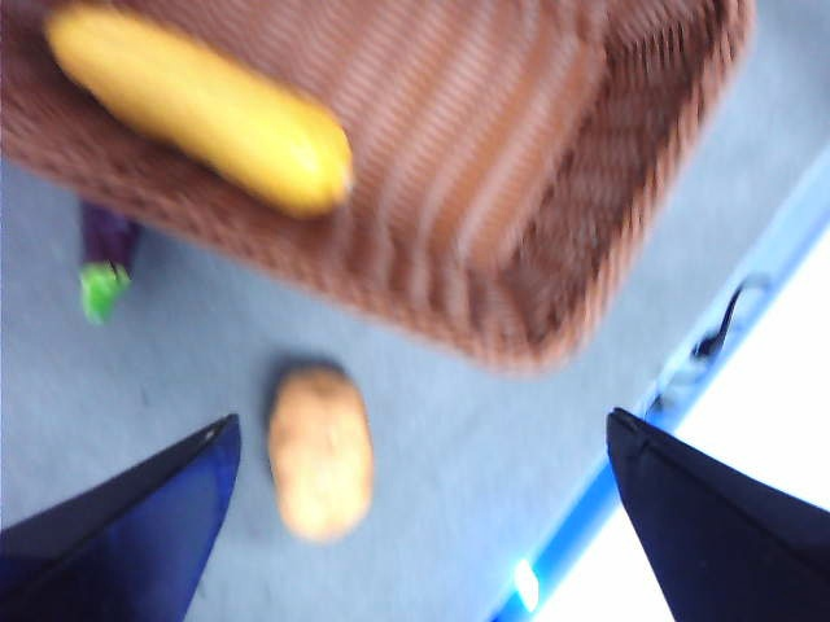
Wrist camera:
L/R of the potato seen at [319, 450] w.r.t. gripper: left
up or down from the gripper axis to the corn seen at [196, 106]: up
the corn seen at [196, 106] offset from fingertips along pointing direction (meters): 0.170
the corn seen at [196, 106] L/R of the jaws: left
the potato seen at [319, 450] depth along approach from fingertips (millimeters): 151
